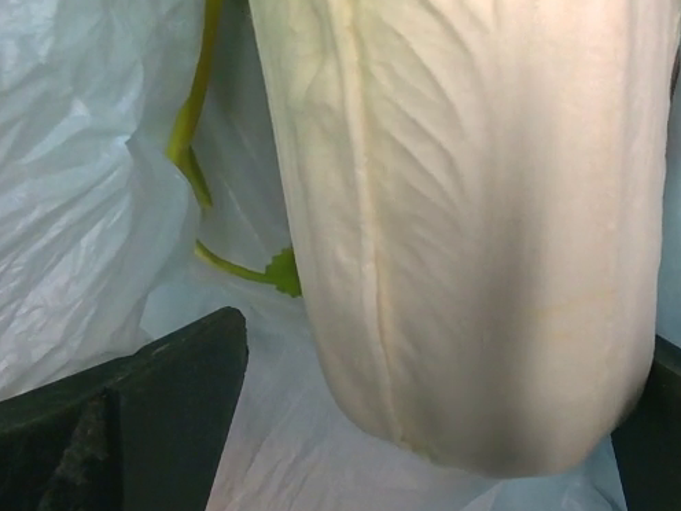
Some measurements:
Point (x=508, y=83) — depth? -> Approximately 75 millimeters.
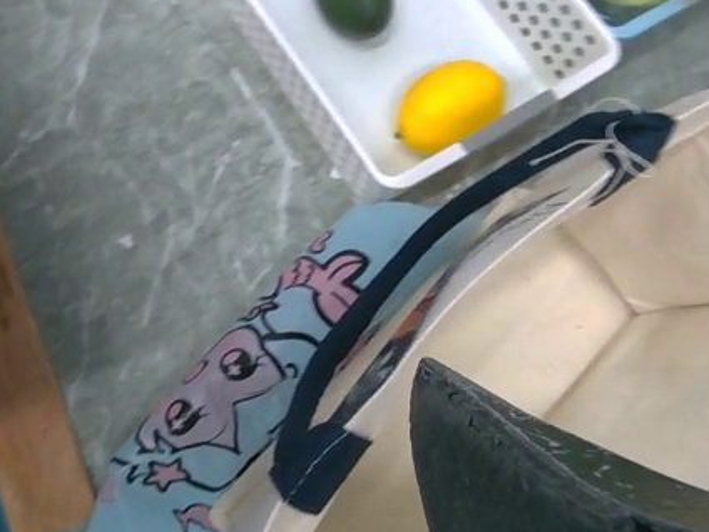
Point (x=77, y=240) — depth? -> Approximately 541 millimeters.
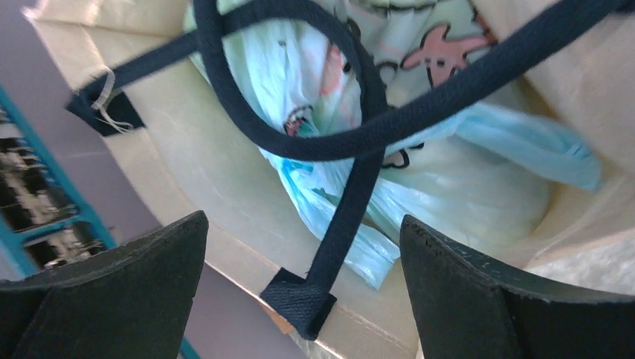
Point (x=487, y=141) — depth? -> Approximately 177 millimeters.
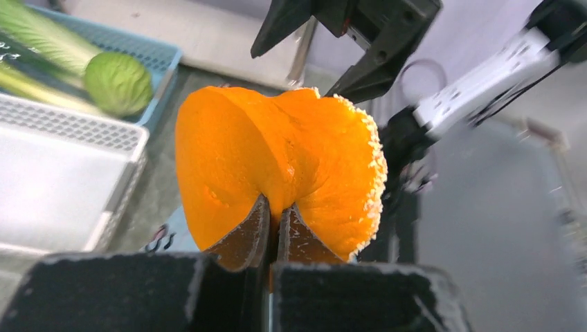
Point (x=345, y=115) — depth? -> Approximately 156 millimeters.
